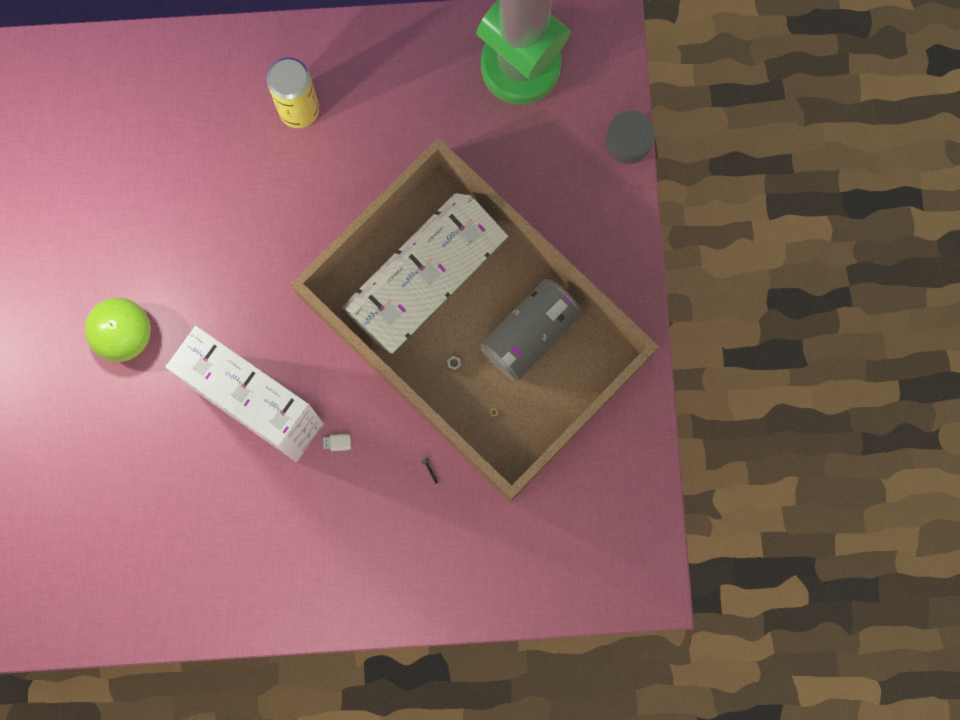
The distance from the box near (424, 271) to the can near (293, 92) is 1 foot.
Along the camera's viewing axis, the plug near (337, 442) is 7 feet out.
